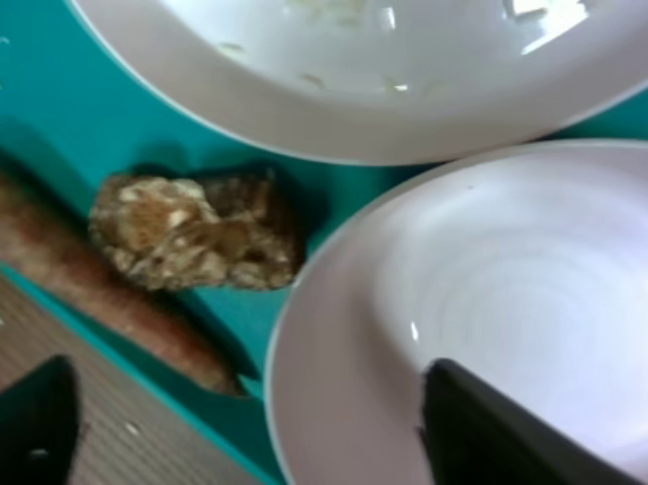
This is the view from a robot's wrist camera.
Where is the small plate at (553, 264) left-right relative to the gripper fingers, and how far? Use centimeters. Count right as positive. 7.8
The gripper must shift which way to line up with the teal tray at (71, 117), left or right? left
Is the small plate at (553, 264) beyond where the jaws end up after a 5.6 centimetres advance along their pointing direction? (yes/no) No.
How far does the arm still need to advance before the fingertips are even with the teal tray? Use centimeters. 9.7
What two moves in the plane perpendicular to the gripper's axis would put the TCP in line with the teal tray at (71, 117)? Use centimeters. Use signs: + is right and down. (-6.0, -2.3)
